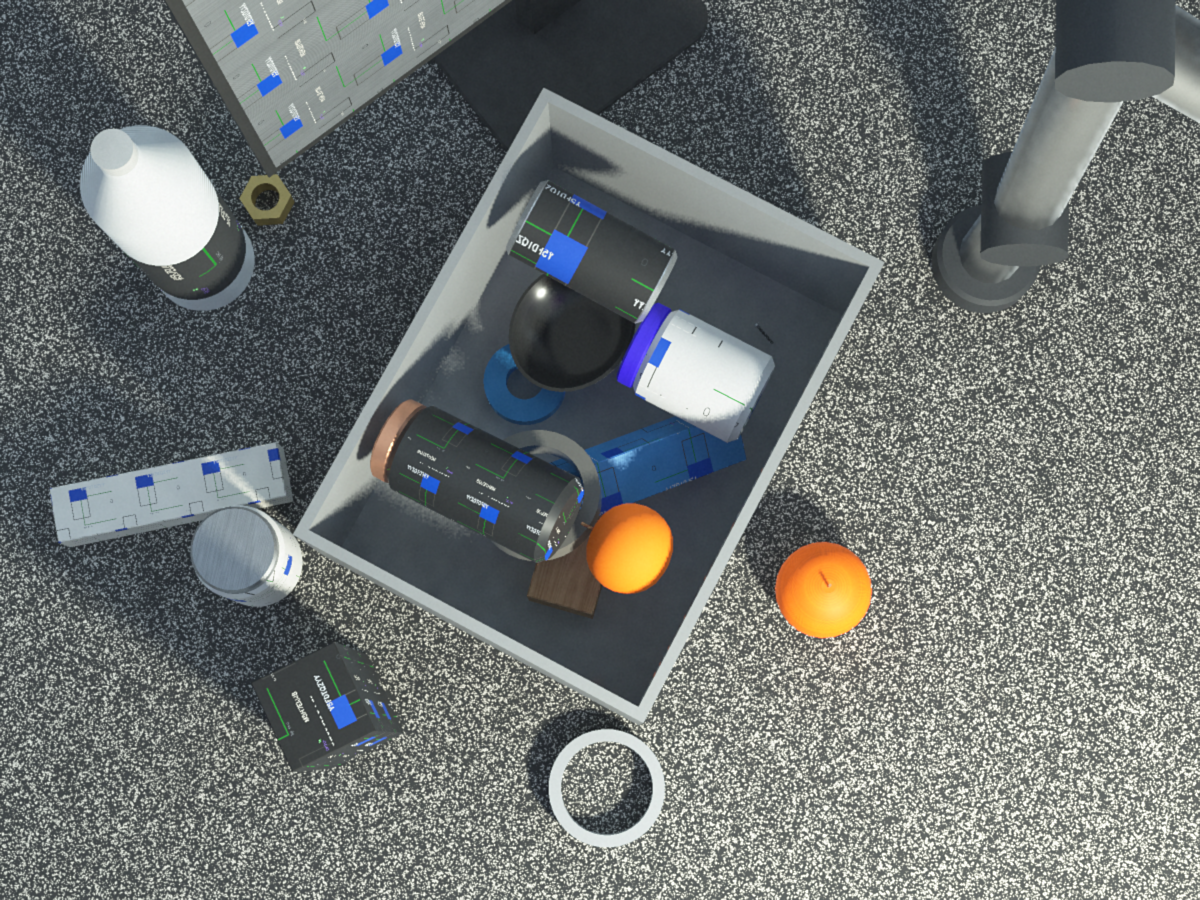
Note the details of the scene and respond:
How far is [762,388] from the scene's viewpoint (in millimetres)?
1478

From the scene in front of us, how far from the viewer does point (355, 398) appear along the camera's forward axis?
5.299 ft

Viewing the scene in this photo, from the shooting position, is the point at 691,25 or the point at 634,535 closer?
the point at 634,535

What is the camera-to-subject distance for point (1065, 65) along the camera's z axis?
107.4 cm

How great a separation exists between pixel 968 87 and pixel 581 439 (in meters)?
0.463

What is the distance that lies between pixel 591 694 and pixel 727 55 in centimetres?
60.1

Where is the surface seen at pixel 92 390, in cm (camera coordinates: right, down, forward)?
(-43.5, -5.1, 161.6)

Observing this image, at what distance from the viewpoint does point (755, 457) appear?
160.4cm

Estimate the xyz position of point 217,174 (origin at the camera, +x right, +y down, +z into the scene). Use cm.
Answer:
(-33.4, -24.1, 164.6)

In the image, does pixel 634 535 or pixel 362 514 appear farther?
pixel 362 514

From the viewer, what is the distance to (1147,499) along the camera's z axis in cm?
160.2

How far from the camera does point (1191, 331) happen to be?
5.328 ft

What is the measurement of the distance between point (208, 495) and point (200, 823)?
272 millimetres

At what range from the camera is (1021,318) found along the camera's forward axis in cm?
162.6

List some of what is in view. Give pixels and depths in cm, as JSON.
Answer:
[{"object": "nut", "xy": [261, 186], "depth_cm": 163.0}, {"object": "jar", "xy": [246, 556], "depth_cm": 147.8}]

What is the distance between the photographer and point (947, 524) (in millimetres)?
1598

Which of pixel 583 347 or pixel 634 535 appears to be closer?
pixel 634 535

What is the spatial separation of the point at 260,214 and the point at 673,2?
40.7 cm
